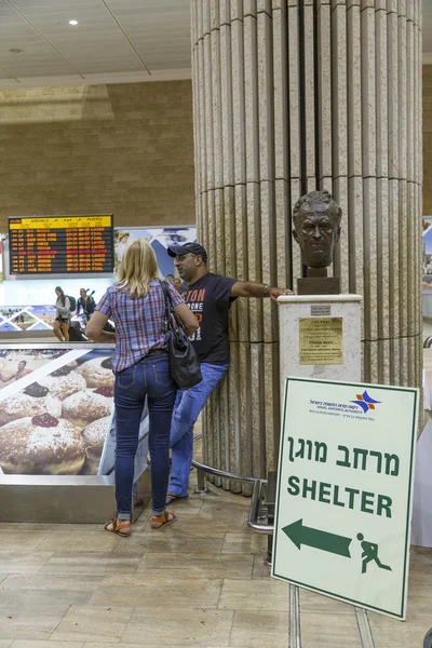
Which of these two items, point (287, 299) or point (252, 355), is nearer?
point (287, 299)

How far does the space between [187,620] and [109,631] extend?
1.05ft

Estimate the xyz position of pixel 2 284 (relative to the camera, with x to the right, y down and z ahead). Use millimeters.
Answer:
(-3729, -689, 10125)

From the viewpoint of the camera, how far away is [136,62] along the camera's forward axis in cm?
1058

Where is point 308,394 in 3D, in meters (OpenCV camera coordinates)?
(0.34, 0.26, 2.11)

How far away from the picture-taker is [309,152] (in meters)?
3.70

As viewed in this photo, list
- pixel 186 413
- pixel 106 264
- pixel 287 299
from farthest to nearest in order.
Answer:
1. pixel 106 264
2. pixel 186 413
3. pixel 287 299

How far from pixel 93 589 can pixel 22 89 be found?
11387mm

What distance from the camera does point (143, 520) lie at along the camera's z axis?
352cm

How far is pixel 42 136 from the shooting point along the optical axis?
11891 mm

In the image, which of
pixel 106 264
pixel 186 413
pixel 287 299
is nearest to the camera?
pixel 287 299

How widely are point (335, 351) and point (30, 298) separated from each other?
822cm

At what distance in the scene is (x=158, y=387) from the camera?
3217mm

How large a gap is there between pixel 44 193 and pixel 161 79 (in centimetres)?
330

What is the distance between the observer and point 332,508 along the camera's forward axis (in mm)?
1988

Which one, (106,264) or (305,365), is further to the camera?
(106,264)

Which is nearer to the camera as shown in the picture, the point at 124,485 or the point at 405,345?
the point at 124,485

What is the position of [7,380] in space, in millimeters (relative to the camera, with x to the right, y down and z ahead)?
(-1443, 391, 3998)

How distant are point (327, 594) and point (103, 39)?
957 cm

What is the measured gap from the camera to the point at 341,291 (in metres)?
3.73

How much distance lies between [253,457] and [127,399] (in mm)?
1110

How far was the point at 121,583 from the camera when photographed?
2.74 meters

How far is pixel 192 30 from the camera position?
4.16 metres
